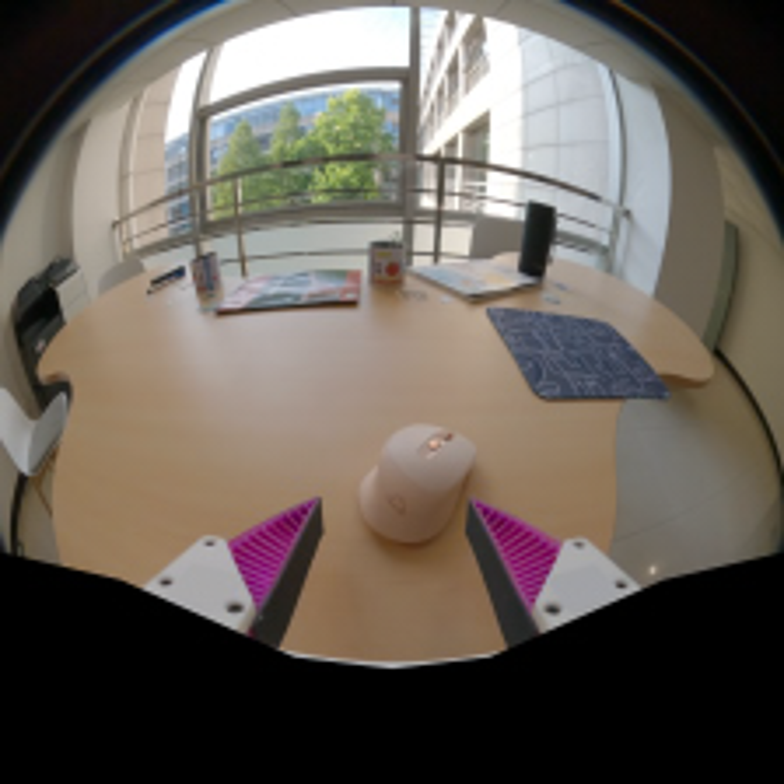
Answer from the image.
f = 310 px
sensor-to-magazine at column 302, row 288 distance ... 0.567 meters
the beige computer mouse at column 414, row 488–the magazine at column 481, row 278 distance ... 0.565 meters
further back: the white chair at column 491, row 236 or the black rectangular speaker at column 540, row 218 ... the white chair
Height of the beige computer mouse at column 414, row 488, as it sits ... 0.044 meters
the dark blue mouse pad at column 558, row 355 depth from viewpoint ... 0.404 meters
